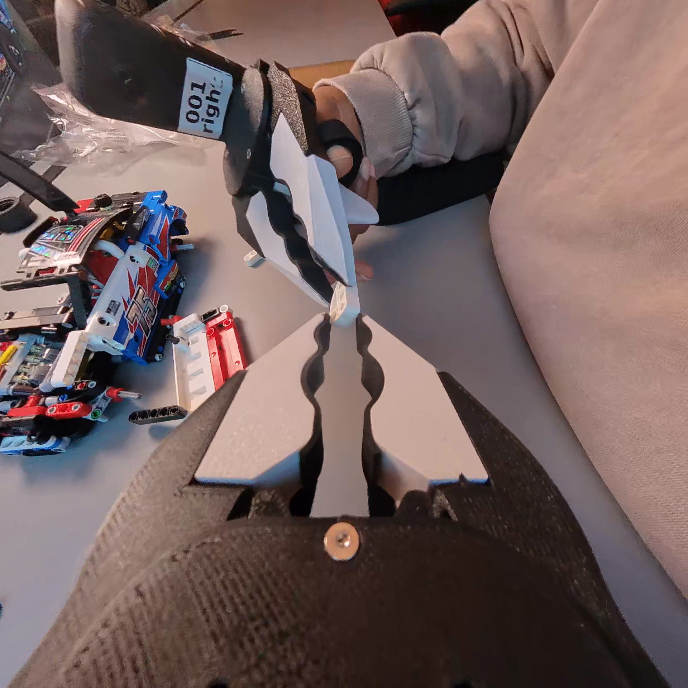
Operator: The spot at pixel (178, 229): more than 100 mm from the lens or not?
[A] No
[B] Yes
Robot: B
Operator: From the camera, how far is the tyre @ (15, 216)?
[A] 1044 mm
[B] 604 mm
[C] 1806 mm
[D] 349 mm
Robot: D
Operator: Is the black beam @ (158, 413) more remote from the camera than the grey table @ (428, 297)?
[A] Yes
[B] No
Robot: B
